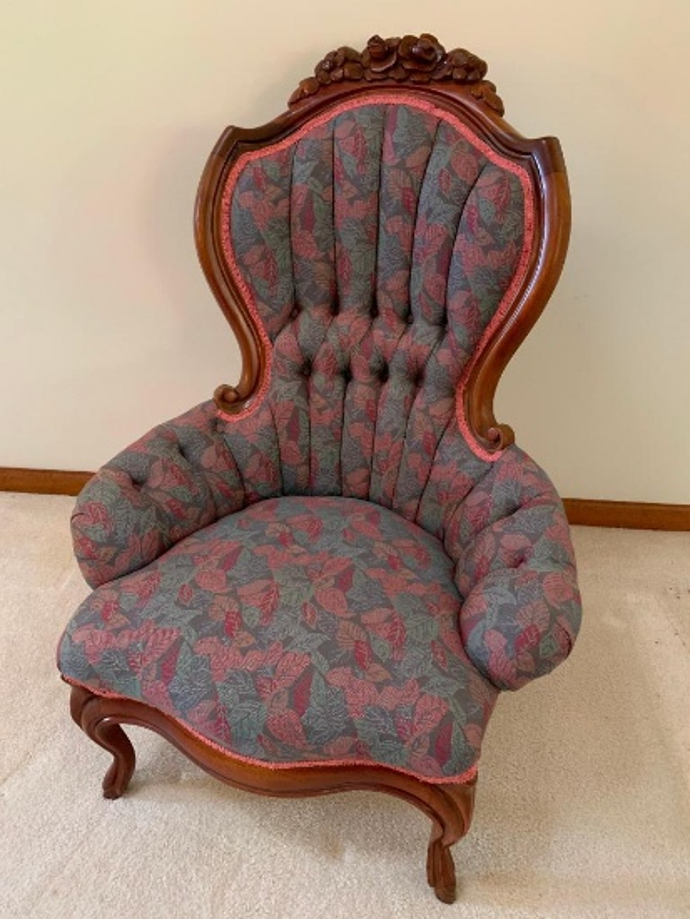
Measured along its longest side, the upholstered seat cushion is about 2 feet.
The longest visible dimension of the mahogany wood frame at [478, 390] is 4 feet.
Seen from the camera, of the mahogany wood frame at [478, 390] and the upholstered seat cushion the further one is the mahogany wood frame.
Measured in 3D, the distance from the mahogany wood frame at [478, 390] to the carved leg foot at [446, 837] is 2 feet.
